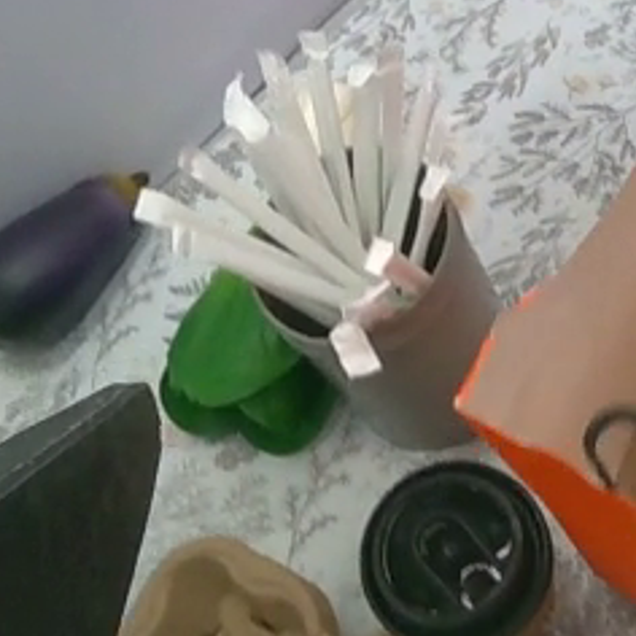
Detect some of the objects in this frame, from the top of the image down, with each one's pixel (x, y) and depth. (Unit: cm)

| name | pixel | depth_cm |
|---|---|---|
| white paper straw | [276, 76] | 49.4 |
| white paper straw | [389, 82] | 46.9 |
| white paper straw | [289, 117] | 50.3 |
| white paper straw | [365, 119] | 48.8 |
| white paper straw | [413, 144] | 49.7 |
| white paper straw | [332, 146] | 51.5 |
| white paper straw | [203, 168] | 47.6 |
| white paper straw | [435, 181] | 43.8 |
| white paper straw | [154, 208] | 46.1 |
| white paper straw | [384, 260] | 42.8 |
| white paper straw | [273, 270] | 48.5 |
| white paper straw | [373, 305] | 42.7 |
| white paper straw | [351, 346] | 43.7 |
| gray cup | [424, 351] | 50.7 |

